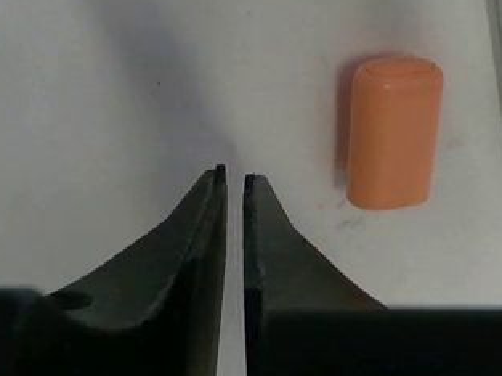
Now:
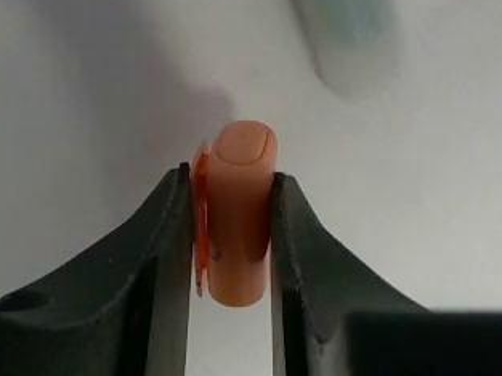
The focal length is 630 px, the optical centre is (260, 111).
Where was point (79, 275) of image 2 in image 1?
on the gripper
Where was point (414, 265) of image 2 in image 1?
out of view
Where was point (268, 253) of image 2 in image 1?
on the gripper
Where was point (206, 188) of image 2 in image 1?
on the gripper
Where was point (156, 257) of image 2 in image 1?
on the gripper
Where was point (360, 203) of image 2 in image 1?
out of view
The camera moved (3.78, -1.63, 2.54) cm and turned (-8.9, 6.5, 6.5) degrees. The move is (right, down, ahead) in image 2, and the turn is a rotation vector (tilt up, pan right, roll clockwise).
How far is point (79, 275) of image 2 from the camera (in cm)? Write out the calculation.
In image 1: it moves with the camera, so can't triangulate
Depth by eye ~ 8.4 cm
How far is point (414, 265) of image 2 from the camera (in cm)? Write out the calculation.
In image 1: out of view, so can't triangulate
Depth by eye ~ 24.3 cm
